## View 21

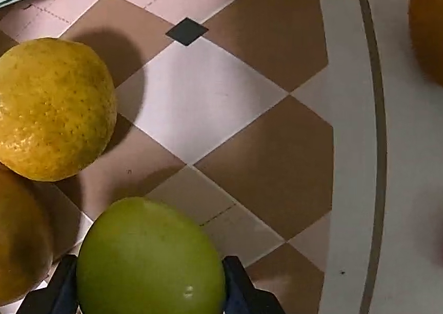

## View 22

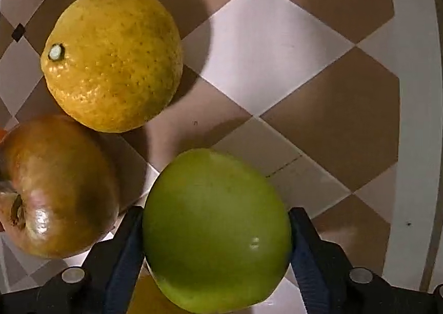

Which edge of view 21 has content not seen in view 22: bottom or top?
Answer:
Top.
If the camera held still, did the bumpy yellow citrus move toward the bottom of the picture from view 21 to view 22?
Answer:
No.
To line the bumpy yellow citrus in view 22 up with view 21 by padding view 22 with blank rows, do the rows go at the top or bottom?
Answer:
Top.
